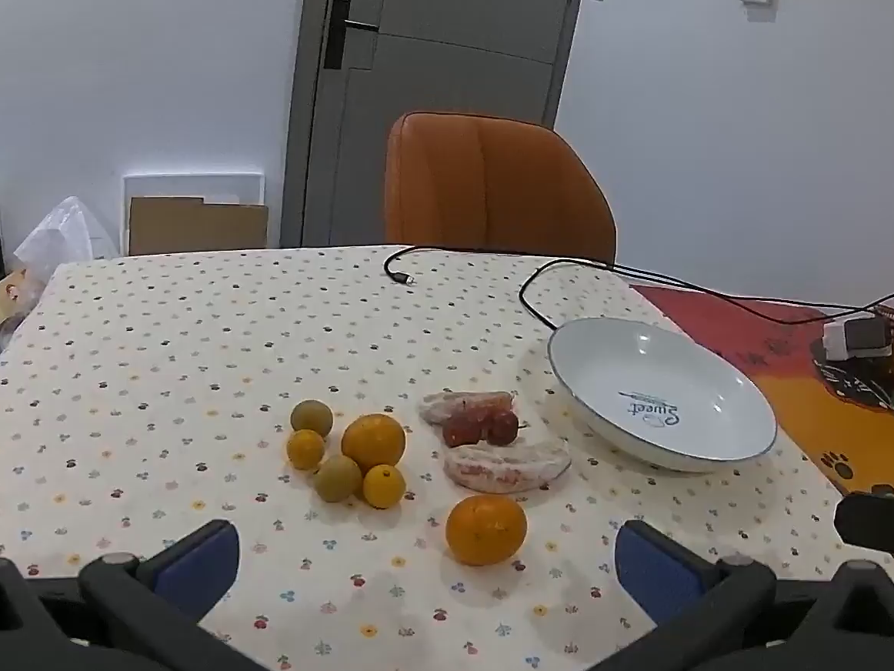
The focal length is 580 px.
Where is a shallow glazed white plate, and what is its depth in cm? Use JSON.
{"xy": [648, 387], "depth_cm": 50.1}
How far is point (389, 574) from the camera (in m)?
0.30
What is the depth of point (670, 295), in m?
0.74
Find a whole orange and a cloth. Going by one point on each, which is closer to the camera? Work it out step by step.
Whole orange: pixel (485, 526), depth ≈ 29.4 cm
Cloth: pixel (130, 418), depth ≈ 36.3 cm
Comparison: 29.4 < 36.3
Answer: whole orange
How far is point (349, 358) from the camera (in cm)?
47.2
